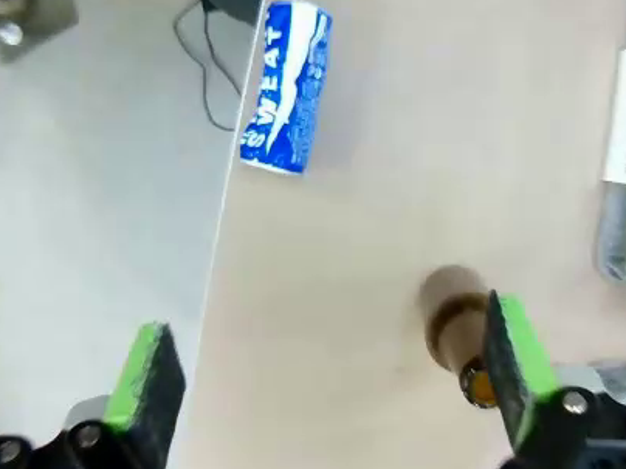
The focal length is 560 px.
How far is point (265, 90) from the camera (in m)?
0.408
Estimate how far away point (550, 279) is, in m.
0.417
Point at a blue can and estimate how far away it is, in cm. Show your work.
Location: (276, 144)
Edges: (271, 169), (305, 2)
Apparent size = √((305 − 271)² + (169 − 2)²) = 170 px
Actual size ≈ 12.5 cm
Depth = focal length × actual size / apparent size = 560 × 12.5 / 170 = 41.2 cm
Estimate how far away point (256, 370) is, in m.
0.456
